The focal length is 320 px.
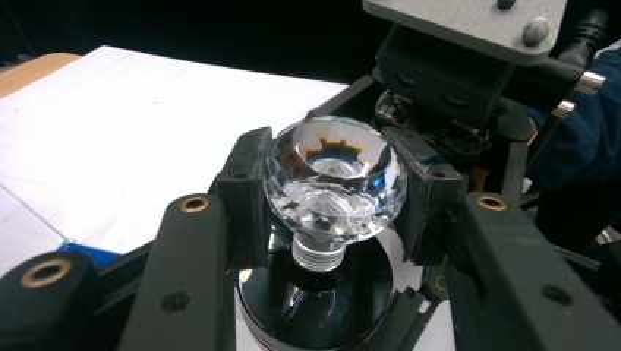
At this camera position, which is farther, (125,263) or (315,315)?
(315,315)

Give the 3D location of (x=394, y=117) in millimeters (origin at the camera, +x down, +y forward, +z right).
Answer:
(-25, 137, 36)

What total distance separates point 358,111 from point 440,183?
8.4 centimetres

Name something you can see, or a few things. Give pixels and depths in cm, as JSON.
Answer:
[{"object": "faceted crystal knob", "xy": [333, 179], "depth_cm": 7.6}]

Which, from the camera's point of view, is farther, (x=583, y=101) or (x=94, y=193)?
(x=94, y=193)

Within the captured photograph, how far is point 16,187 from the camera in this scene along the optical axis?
10.57 inches

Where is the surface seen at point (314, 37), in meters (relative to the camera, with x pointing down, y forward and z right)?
(-0.343, 0.783, 0.008)

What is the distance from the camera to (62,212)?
0.830ft

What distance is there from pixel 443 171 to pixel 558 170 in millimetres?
185

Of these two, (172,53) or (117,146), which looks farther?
(172,53)

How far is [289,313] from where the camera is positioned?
0.10 m

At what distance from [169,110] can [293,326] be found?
0.34 meters

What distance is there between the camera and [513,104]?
5.30 inches

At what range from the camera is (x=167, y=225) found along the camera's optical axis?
0.07m

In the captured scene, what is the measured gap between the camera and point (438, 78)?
99 millimetres

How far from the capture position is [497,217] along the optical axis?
0.213 ft

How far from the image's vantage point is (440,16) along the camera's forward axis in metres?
0.09

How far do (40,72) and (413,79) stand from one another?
553 millimetres
